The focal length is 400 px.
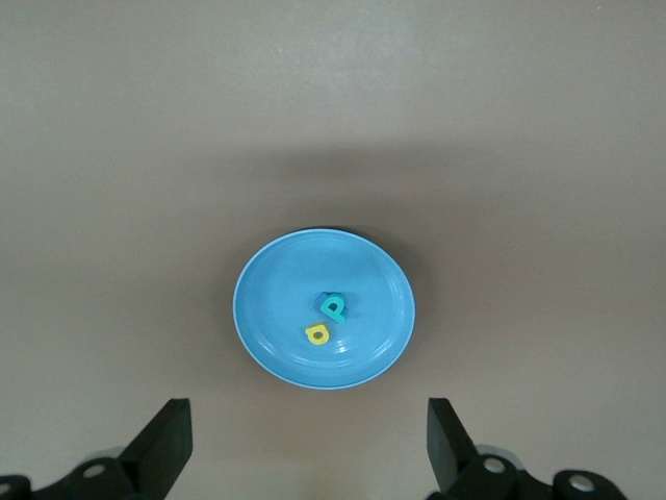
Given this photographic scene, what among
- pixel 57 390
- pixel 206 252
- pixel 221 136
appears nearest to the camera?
pixel 221 136

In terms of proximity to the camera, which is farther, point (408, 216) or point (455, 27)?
point (408, 216)

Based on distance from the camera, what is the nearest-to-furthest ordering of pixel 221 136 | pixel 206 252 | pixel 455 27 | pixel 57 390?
pixel 455 27, pixel 221 136, pixel 206 252, pixel 57 390

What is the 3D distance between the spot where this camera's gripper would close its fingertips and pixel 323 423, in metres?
0.39

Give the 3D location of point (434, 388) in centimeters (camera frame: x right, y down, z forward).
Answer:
(12.1, 16.4, 49.4)

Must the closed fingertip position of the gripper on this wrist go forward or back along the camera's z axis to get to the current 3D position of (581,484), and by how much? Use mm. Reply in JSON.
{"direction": "back", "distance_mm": 70}

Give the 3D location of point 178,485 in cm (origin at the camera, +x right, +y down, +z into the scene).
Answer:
(-22.5, 33.0, 57.1)

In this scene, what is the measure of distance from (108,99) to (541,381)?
56.9 centimetres

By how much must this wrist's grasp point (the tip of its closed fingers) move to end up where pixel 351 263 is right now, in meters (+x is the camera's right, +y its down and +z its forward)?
(0.026, -0.053, 0.270)

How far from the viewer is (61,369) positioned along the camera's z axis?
50.4 centimetres

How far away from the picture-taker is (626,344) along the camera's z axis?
0.46m

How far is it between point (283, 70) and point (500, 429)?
1.621 feet

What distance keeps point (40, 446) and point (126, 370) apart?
194 millimetres

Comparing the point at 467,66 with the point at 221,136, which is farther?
the point at 221,136

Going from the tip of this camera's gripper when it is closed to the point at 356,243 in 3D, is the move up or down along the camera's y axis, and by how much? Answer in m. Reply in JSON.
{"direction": "up", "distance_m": 0.074}

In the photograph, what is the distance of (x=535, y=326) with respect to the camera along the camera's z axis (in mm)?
460

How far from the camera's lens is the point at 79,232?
439 mm

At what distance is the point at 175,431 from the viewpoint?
0.14m

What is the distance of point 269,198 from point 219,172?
0.06 metres

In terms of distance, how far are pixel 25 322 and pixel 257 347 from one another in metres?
0.29

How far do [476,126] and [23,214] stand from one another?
48.3 cm

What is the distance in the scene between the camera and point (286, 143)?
0.40m

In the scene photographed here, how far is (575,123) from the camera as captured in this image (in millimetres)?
383

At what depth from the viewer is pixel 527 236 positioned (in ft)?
1.39

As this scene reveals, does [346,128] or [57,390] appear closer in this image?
[346,128]

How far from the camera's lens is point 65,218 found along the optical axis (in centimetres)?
43.4

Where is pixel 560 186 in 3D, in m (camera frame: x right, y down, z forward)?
(0.226, -0.068, 0.404)
